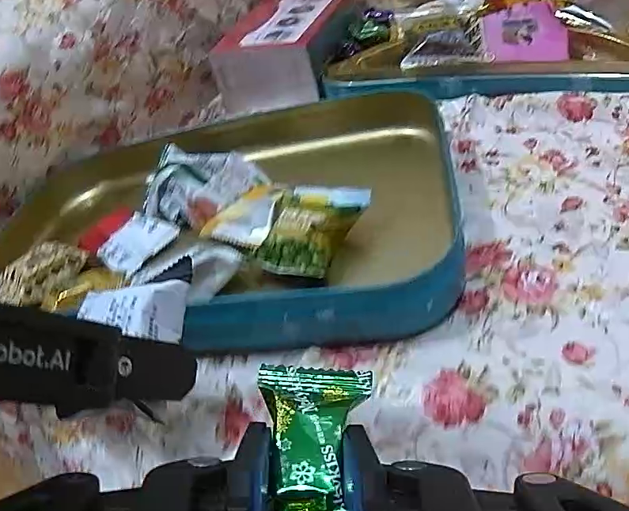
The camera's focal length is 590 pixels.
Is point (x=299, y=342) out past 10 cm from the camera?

Yep.

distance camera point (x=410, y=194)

Approximately 35.3 cm.

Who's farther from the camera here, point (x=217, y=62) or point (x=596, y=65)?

Point (x=217, y=62).

